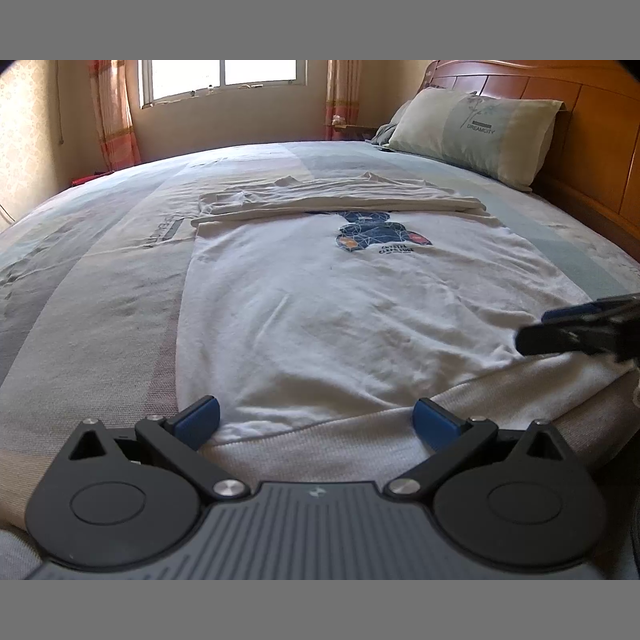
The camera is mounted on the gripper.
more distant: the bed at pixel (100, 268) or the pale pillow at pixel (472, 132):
the pale pillow
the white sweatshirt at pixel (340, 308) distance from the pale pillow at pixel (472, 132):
0.934 m
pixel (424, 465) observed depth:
0.071 m
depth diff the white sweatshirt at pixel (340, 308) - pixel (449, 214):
-0.180 m
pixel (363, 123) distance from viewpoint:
2.125 m
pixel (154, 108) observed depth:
1.737 m
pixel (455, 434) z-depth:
0.100 m
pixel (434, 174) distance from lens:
0.663 m
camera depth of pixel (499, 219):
0.416 m
